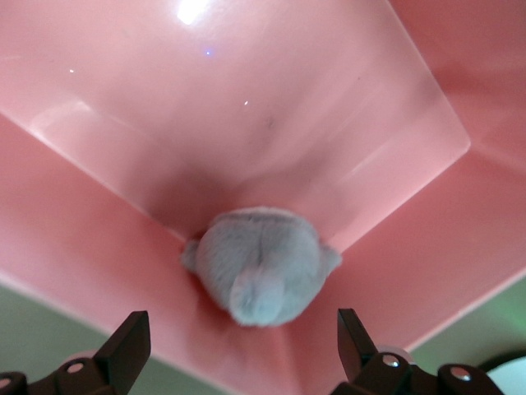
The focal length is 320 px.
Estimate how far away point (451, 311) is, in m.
0.197
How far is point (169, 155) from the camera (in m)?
0.223
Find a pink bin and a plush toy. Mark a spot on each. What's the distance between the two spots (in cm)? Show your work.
Pink bin: at (367, 117), depth ~ 22.9 cm
Plush toy: at (261, 262), depth ~ 19.4 cm
Difference across the image ~ 12.4 cm
Depth difference = 22.9 - 19.4 = 3.5 cm
Straight-line distance = sqrt(difference across the image**2 + depth difference**2) = sqrt(12.4**2 + 3.5**2) = 12.9 cm
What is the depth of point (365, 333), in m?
0.123
